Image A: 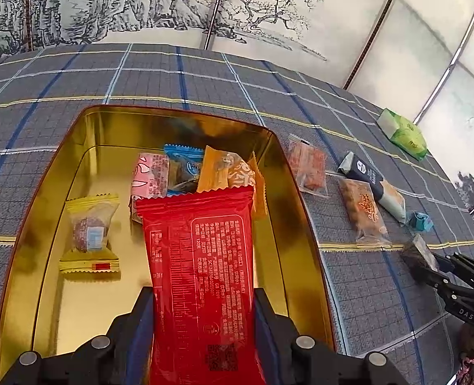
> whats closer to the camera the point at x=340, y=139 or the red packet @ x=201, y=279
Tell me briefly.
It's the red packet @ x=201, y=279.
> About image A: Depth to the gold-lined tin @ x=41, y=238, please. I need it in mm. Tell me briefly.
Maybe 124 mm.
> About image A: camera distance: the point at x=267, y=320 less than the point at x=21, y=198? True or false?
True
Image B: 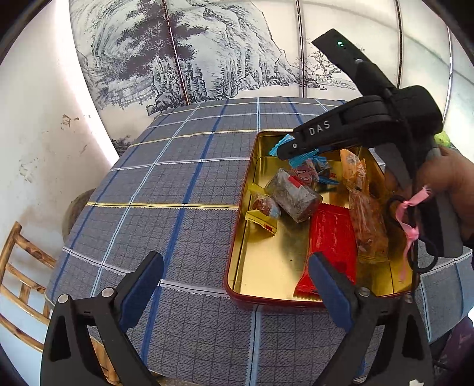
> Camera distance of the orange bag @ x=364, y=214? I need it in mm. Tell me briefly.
Its depth is about 164 mm.
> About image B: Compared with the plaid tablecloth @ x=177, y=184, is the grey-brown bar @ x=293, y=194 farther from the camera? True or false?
False
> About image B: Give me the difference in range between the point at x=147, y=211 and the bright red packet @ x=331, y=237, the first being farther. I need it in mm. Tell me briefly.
It's 80 mm deeper.
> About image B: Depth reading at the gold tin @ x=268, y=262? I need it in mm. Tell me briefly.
It's roughly 179 mm from the lens.
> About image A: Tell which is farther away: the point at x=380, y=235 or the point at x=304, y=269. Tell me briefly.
The point at x=380, y=235 is farther.
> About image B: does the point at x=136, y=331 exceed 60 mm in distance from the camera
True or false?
True
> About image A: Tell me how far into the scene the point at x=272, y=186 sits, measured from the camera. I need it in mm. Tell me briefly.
Maybe 224 mm.
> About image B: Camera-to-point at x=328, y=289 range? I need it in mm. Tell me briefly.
Depth: 79 mm.
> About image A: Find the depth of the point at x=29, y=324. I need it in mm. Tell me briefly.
Looks like 94 mm.
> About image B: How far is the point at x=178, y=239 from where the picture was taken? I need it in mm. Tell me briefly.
Roughly 211 mm from the viewpoint.
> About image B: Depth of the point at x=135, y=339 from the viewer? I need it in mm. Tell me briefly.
The depth is 128 mm.
